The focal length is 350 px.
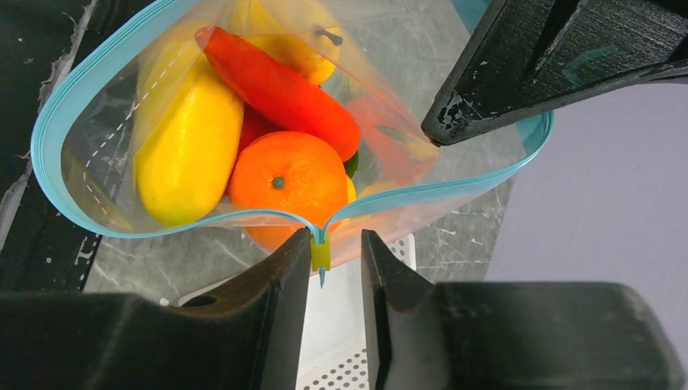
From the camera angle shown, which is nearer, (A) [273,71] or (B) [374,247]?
(B) [374,247]

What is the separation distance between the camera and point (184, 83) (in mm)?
184

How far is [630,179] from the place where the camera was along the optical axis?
63.4cm

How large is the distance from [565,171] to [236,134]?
71.9cm

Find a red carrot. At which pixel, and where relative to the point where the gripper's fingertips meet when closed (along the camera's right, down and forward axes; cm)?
(279, 90), offset (-3.4, -7.6, 4.8)

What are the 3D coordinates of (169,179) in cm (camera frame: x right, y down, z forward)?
(-9.7, -0.8, 18.8)

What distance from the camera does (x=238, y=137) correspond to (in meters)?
0.212

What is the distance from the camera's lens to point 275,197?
204 millimetres

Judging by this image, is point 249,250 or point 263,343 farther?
point 249,250

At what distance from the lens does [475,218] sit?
70.9 cm

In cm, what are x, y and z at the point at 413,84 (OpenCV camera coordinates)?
(9.6, -16.7, 53.8)

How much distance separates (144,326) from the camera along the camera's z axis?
0.117 ft

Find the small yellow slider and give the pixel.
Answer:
(320,253)

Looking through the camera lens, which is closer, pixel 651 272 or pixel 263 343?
pixel 263 343

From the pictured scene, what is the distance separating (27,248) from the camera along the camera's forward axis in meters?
0.293

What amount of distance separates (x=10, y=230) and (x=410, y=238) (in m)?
0.403

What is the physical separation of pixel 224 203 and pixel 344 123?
0.294 ft

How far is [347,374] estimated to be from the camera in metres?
0.499
